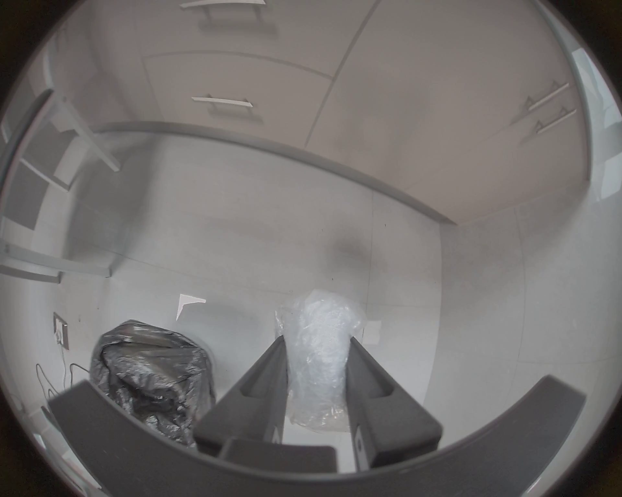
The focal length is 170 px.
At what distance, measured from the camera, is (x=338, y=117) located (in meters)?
0.313

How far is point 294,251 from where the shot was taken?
490 mm

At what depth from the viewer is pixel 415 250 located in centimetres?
65.2

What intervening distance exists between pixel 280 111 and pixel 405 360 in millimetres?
930

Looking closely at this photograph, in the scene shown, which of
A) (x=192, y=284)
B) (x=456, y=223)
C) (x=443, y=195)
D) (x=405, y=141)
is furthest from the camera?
(x=456, y=223)

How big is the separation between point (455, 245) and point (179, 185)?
1.141 meters

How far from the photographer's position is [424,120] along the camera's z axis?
25.7cm

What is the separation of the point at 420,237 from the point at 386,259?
0.248m

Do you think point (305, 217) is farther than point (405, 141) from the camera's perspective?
Yes

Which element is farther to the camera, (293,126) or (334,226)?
(334,226)

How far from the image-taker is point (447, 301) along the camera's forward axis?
0.644 metres

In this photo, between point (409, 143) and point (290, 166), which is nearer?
point (409, 143)

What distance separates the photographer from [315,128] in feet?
1.164

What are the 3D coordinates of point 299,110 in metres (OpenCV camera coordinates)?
(-0.027, -0.310, 0.308)

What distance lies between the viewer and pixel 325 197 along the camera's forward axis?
21.85 inches

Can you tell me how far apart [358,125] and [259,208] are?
34.5cm

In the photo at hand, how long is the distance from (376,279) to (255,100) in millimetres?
630

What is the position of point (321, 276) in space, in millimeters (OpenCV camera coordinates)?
(31, 86, 503)

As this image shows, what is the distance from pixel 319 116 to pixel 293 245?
0.345 metres

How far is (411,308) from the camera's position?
595 millimetres

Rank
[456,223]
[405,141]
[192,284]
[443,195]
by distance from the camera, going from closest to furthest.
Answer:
[405,141] < [192,284] < [443,195] < [456,223]

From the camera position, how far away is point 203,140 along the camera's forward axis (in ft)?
1.484

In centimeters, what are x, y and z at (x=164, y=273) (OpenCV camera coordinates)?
(-40.0, 6.7, 36.1)
